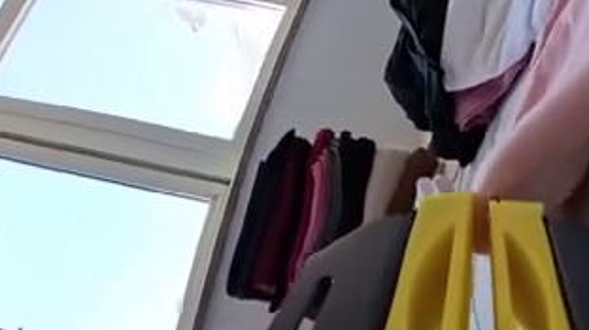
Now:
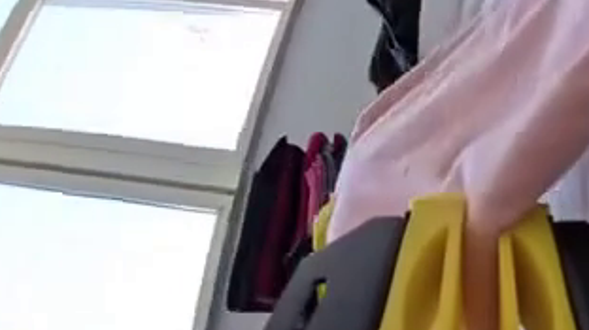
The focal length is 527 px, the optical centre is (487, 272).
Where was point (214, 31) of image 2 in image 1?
[211, 20]
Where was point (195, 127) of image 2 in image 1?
[192, 114]
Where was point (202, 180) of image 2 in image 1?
[198, 167]
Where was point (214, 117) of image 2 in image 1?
[209, 107]
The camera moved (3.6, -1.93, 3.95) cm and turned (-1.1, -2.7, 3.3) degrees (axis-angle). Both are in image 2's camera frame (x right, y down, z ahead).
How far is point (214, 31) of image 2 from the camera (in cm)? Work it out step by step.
Match in image 1: (211, 20)
Lens distortion: too large to triangulate
Depth by eye ~ 164.3 cm
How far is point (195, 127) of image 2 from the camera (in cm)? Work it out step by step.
Match in image 1: (192, 114)
Lens distortion: too large to triangulate
Depth by eye ~ 154.1 cm
